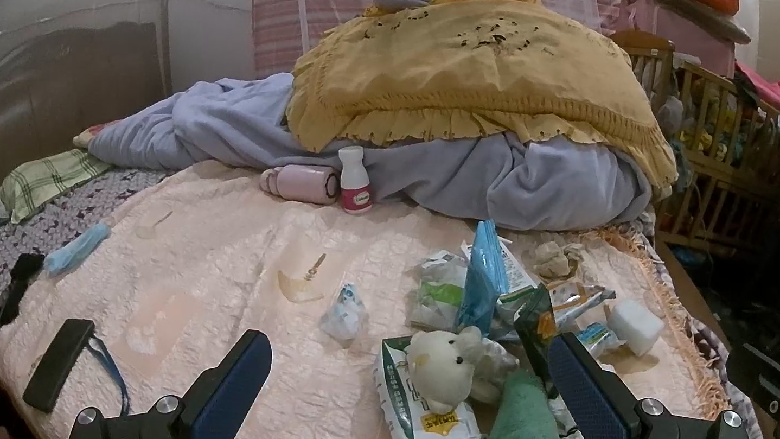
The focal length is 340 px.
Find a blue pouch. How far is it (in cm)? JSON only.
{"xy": [485, 275], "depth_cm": 26.2}
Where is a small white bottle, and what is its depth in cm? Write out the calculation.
Pixel: (355, 195)
Endpoints: (353, 146), (356, 213)
Apparent size = √((356 - 353)² + (213 - 146)²) = 67 px
True size ≈ 11.1 cm
Distance = focal length × true size / apparent size = 340 × 11.1 / 67 = 56.3 cm
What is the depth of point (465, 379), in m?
0.220
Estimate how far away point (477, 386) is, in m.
0.242
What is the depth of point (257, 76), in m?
1.466
